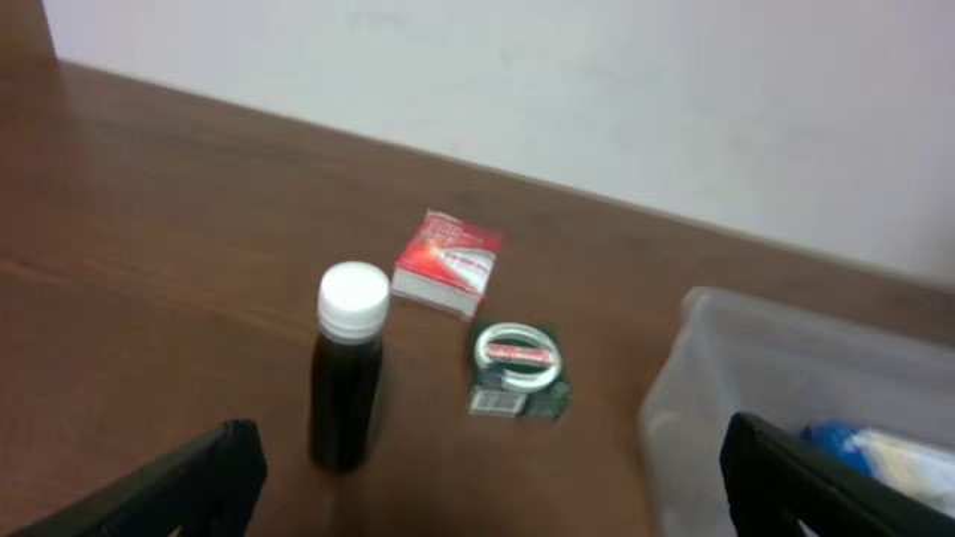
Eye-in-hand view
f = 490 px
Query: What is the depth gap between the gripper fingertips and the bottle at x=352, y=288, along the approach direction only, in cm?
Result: 11.1 cm
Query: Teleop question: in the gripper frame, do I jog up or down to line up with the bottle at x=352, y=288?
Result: down
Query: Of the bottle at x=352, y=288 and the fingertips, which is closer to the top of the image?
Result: the bottle at x=352, y=288
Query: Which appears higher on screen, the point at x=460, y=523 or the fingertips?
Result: the fingertips
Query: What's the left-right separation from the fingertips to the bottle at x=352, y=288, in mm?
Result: 54 mm to the left
